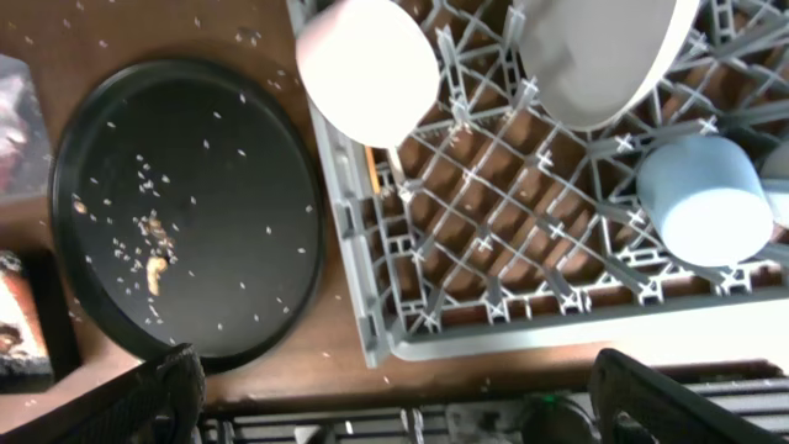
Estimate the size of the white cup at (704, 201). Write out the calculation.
Real size ≈ 10.2 cm
Endpoints: (677, 139), (732, 263)
Size in the image = √((732 − 677)² + (263 − 139)²) = 136 px
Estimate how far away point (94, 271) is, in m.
0.51
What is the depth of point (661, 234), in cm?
27.8
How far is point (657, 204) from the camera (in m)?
0.29
